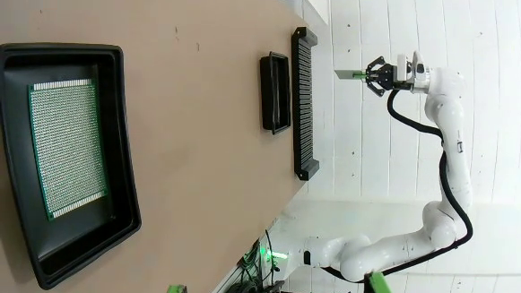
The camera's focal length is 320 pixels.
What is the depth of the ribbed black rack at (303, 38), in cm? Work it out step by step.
True span ~ 48.4 cm
Edge pixels: (304, 27), (306, 180)
Span in pixels = sqrt((306 - 304)**2 + (180 - 27)**2) = 153 px
Depth = focal length * true span / span in pixels = 320 * 48.4 / 153 = 101.2 cm
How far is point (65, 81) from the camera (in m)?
0.236
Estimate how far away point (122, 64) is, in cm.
26.9
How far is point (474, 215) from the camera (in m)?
1.962
